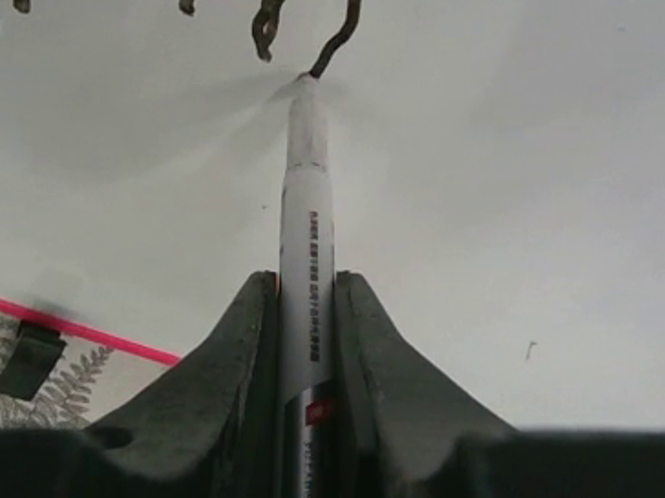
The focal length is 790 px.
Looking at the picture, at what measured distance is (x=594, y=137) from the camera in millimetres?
186

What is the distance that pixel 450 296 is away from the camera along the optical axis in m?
0.233

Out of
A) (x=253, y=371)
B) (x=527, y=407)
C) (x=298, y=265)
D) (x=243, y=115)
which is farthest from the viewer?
(x=527, y=407)

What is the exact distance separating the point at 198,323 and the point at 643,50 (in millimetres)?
151

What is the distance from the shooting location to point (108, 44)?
16.8 cm

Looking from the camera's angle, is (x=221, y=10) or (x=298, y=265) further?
(x=221, y=10)

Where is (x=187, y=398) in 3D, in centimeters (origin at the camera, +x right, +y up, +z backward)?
(-1.6, -1.6, -8.8)

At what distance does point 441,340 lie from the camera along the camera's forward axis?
0.824 ft

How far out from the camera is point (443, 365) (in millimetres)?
262

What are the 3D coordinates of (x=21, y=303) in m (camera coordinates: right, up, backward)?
(-0.096, -0.017, -0.241)

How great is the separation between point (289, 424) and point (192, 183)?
4.04 inches

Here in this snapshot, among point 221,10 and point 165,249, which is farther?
point 165,249

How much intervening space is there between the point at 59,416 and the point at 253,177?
130mm

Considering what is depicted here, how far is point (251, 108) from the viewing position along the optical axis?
0.181 meters

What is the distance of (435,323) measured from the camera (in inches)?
9.62

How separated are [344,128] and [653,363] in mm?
140

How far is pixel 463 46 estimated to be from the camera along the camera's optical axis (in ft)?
0.546

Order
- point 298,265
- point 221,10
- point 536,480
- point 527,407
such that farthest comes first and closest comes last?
1. point 527,407
2. point 221,10
3. point 298,265
4. point 536,480

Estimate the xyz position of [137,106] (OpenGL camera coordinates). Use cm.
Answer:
(-4.5, 3.3, -18.1)

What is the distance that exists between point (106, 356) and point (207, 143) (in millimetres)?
118

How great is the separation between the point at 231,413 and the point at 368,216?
12.9 cm

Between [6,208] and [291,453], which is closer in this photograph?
[291,453]

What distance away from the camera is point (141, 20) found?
0.163 m
